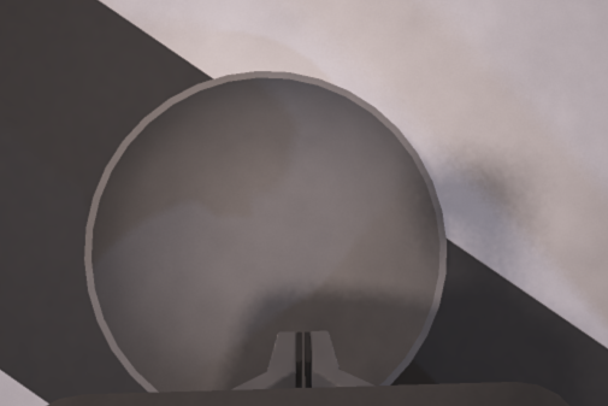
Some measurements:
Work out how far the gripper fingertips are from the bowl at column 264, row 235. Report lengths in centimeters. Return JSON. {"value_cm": 7.8}
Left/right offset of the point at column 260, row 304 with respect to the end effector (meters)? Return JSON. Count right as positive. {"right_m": -0.023}
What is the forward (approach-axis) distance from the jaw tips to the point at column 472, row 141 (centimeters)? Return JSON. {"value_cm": 7.7}
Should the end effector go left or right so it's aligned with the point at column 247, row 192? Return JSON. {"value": "left"}
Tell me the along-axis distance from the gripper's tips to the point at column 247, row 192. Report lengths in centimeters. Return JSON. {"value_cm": 7.3}
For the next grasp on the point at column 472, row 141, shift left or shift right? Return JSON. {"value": "right"}
